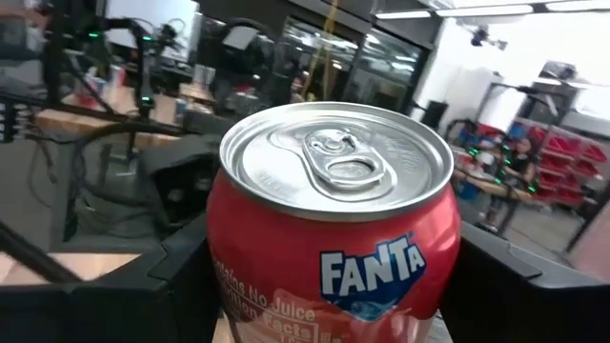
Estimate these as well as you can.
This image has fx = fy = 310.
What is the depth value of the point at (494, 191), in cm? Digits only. 281
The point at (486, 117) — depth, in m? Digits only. 3.77
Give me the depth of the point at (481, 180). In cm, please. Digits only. 288
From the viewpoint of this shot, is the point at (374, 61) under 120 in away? nope
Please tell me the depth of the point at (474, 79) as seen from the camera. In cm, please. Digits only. 385
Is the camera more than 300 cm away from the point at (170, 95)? nope
